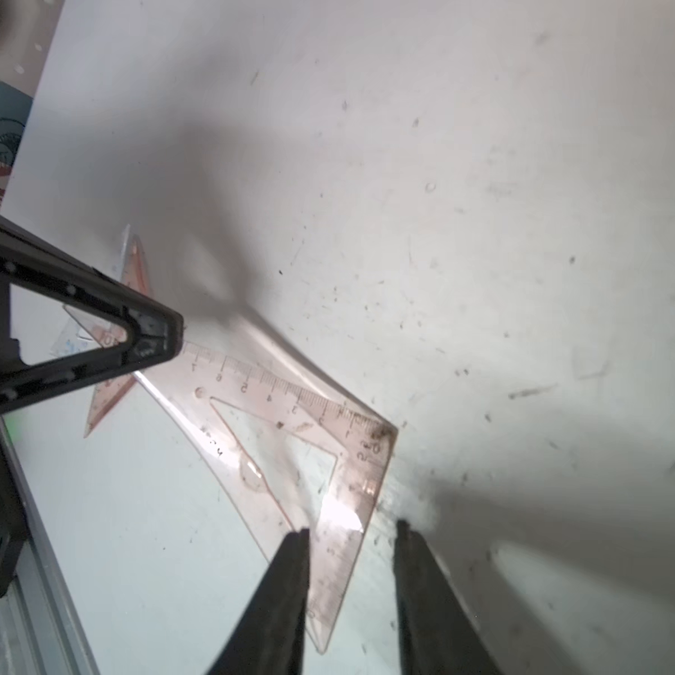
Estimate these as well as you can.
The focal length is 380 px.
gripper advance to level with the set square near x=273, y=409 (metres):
0.052
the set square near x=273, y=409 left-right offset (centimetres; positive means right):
-2.8
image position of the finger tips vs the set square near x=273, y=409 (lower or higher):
lower
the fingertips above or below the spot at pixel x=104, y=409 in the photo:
below
